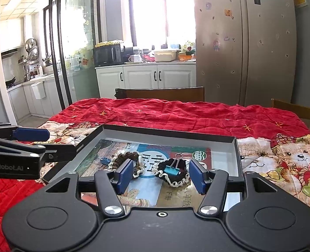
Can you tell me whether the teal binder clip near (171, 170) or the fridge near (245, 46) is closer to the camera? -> The teal binder clip is in front.
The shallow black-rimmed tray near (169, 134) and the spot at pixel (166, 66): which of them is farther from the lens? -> The spot at pixel (166, 66) is further away.
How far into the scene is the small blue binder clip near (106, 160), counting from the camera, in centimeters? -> That's 31.4 centimeters.
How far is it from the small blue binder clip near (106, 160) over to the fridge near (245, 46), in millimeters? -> Around 1310 millimeters.
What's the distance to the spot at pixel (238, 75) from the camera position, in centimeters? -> I'd estimate 117.7 centimeters.
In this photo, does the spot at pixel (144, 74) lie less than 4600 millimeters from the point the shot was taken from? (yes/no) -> yes
